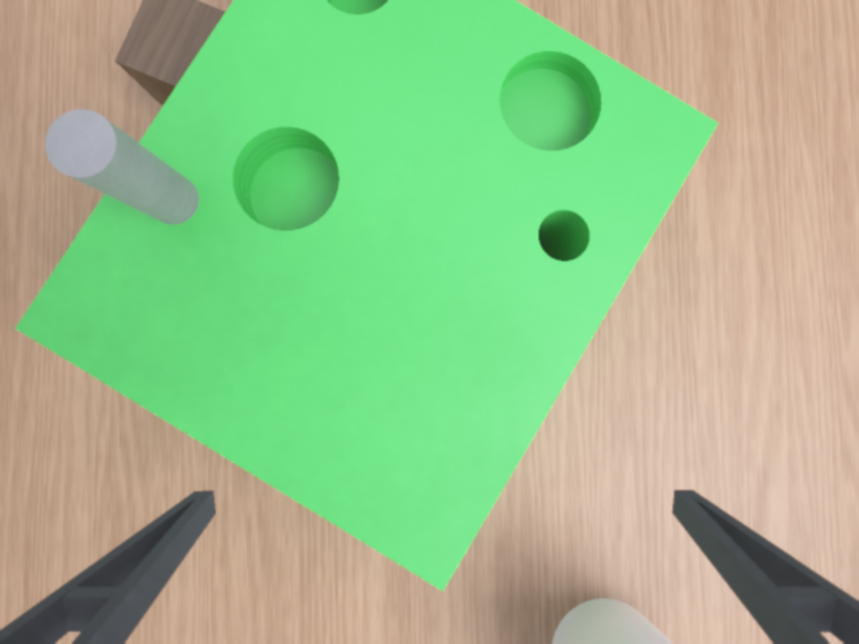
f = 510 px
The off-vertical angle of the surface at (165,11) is 90°.
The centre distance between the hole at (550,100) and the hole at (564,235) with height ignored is 4.1 cm.
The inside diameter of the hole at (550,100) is 3.1 cm.
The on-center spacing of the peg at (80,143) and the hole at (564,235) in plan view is 11.4 cm.
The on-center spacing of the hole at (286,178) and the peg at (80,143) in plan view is 3.3 cm.
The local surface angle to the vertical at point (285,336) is 90°.
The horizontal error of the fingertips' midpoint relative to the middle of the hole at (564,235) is 7.5 cm.
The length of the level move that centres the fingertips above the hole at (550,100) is 11.1 cm.
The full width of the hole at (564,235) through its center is 1.5 cm.
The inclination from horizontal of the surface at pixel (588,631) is 85°.
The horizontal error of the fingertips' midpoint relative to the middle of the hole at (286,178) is 9.2 cm.
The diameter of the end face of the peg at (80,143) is 1.5 cm.
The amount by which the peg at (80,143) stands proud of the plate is 4.0 cm.
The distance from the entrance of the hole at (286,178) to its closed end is 1.6 cm.
